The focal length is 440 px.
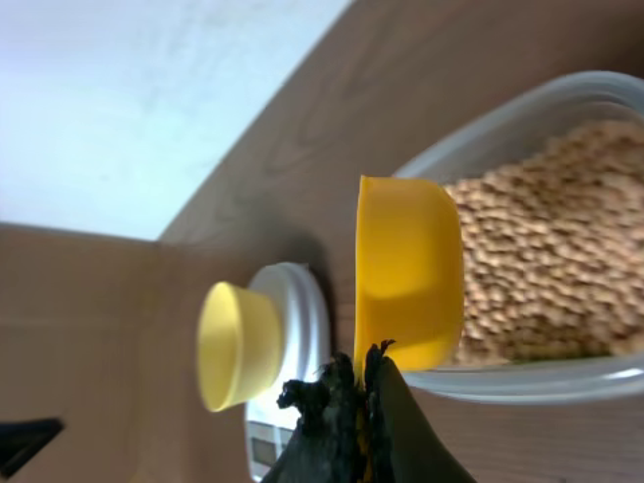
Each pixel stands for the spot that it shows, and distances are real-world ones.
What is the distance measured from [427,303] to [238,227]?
0.557 meters

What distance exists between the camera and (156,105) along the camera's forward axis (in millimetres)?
629

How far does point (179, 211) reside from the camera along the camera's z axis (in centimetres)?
100.1

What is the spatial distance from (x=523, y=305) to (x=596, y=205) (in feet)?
0.170

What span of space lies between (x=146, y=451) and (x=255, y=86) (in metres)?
0.809

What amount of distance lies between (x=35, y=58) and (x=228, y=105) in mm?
233

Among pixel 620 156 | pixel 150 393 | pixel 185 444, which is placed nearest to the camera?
pixel 620 156

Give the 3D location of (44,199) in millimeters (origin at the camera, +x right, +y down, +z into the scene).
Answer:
(-568, -87, 924)

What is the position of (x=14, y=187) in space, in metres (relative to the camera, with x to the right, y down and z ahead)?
(-0.593, -0.105, 0.870)

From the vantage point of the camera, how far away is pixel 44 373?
1000 millimetres

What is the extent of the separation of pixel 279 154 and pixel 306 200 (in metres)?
0.110

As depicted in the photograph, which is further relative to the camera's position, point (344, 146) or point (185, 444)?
point (185, 444)

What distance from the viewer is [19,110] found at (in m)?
0.638

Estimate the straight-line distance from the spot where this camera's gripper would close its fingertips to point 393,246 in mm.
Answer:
49

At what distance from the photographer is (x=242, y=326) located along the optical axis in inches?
14.82

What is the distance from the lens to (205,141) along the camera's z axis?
723mm

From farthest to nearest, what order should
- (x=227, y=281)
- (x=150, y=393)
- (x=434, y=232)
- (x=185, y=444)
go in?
(x=150, y=393) > (x=185, y=444) > (x=227, y=281) > (x=434, y=232)

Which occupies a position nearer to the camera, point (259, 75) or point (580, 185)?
point (580, 185)

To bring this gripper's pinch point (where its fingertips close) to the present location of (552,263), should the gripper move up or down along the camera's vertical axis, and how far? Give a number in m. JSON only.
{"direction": "up", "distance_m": 0.025}

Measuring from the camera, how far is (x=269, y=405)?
0.443 m

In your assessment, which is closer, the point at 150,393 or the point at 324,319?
the point at 324,319

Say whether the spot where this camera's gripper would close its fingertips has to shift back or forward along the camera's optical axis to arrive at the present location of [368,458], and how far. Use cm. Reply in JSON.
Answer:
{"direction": "back", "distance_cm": 3.3}

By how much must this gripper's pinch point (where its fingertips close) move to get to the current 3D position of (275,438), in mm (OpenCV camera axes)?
(-50, 159, 337)

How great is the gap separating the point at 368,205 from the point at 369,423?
7.5cm

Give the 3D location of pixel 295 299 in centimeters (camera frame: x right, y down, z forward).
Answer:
(-2.3, 5.3, 39.9)

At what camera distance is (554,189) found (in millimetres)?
187

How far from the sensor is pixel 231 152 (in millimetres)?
740
